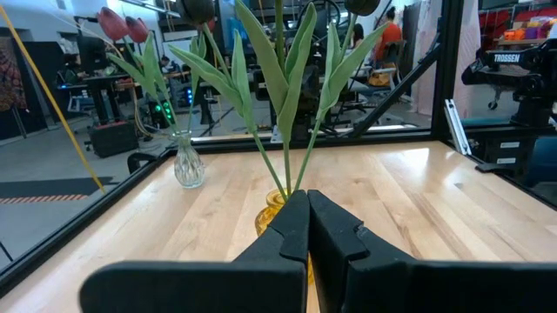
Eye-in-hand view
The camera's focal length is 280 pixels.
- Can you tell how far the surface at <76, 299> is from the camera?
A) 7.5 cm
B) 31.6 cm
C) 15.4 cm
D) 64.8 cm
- B
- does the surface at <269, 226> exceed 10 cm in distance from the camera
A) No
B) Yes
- A
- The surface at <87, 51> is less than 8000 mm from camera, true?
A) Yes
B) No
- A
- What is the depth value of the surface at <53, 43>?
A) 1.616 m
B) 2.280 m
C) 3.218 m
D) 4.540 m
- D
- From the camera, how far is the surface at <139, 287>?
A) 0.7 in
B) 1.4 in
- B
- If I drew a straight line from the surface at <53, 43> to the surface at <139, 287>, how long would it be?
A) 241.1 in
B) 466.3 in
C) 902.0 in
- A
